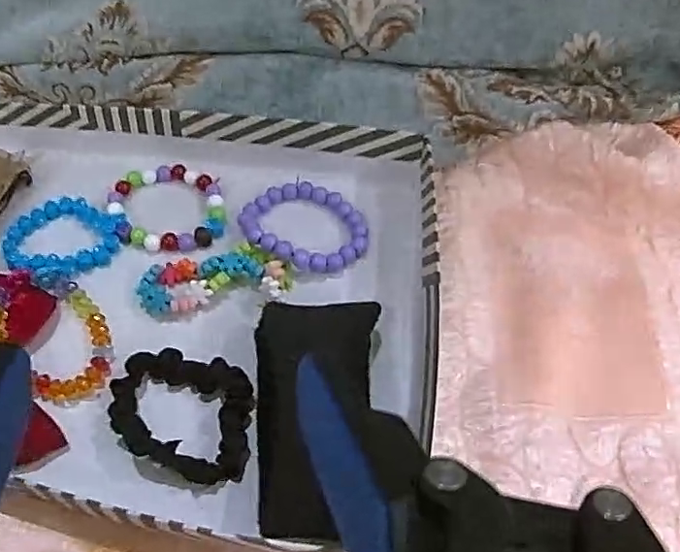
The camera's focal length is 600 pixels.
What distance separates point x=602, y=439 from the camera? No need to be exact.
26cm

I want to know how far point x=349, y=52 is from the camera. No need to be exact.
37cm

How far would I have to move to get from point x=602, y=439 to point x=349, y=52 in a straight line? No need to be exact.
28cm

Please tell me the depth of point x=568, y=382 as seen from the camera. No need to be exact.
27cm

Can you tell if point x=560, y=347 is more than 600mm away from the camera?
No

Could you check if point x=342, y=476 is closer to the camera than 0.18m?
Yes

